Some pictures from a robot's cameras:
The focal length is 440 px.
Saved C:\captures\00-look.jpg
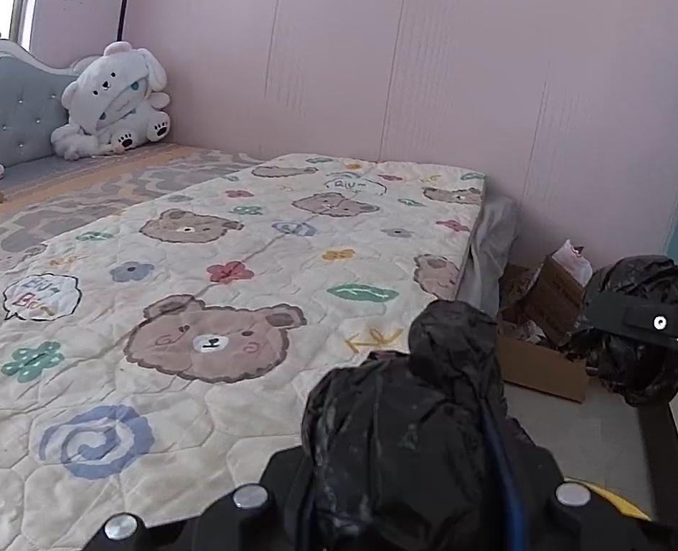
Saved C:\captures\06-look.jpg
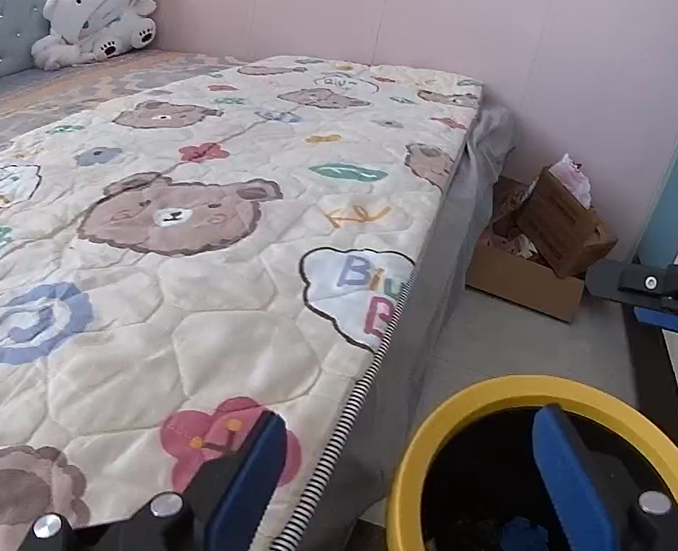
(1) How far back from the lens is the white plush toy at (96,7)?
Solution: 160.9 cm.
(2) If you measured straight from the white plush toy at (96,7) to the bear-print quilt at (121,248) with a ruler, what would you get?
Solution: 202.0 cm.
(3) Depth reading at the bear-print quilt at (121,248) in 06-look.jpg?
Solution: 40.0 cm.
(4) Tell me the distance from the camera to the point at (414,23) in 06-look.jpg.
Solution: 146.9 cm.
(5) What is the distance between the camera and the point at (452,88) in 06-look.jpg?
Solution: 137.3 cm.
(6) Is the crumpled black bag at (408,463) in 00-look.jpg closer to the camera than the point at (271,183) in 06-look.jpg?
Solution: Yes.
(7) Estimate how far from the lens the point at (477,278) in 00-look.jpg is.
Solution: 83.5 cm.
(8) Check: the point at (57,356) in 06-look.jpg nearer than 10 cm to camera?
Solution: No.
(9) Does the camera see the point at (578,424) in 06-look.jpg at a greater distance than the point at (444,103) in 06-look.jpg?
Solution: No.
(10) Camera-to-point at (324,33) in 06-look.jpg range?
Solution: 163.6 cm.
